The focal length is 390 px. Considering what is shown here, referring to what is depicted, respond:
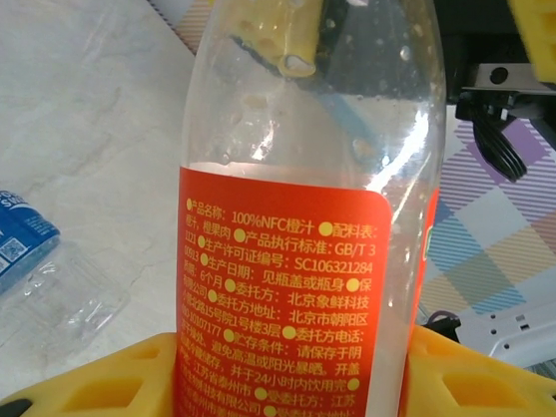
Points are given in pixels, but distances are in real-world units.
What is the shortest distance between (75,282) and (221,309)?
1.033 feet

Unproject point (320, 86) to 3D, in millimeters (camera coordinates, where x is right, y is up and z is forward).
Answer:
(7, 21, 67)

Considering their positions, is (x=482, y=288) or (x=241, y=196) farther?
(x=482, y=288)

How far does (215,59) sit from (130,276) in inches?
13.16

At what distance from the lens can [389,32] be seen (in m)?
0.068

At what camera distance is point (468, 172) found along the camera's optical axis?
0.652m

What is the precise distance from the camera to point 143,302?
0.364m

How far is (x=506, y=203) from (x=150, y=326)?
586 millimetres

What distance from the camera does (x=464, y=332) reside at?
16.65 inches

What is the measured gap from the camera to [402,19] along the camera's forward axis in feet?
0.227

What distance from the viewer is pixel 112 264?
14.35 inches

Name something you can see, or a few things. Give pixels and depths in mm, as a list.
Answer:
- orange label (281, 295): 61 mm

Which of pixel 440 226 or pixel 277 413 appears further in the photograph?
pixel 440 226

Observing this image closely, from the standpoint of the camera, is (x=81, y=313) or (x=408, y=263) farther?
(x=81, y=313)

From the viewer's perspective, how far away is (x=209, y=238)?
0.215ft

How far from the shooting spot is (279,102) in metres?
0.067

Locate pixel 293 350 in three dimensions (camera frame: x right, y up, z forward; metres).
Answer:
(0.003, -0.022, 0.061)

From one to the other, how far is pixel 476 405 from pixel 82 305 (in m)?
0.326
